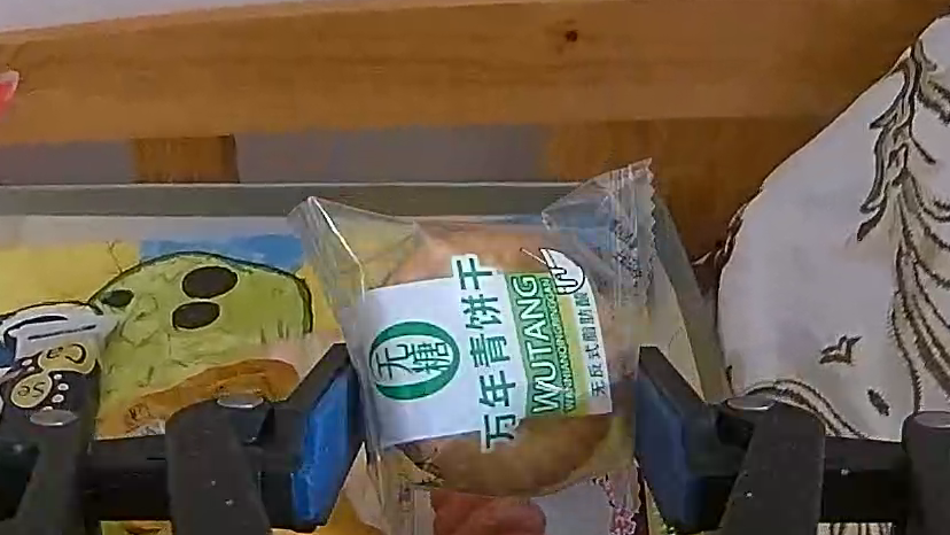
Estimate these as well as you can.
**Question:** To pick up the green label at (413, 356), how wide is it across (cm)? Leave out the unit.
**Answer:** 1.3

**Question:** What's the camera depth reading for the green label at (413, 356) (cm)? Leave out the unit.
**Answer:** 12.2

